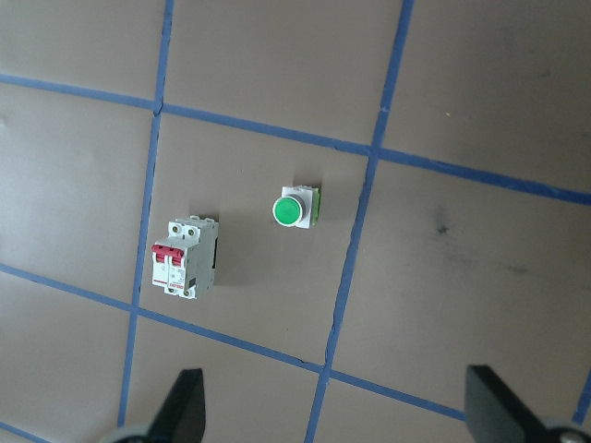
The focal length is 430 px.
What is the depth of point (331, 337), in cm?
45.2
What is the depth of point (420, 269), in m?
0.42
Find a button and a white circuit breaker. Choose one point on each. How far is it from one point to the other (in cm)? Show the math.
Button: pixel (293, 208), depth ~ 37.7 cm
White circuit breaker: pixel (187, 257), depth ~ 41.1 cm
Difference across the image ~ 11.2 cm
Depth difference = 41.1 - 37.7 = 3.4 cm
Straight-line distance = sqrt(difference across the image**2 + depth difference**2) = sqrt(11.2**2 + 3.4**2) = 11.7 cm
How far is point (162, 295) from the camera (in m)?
0.50
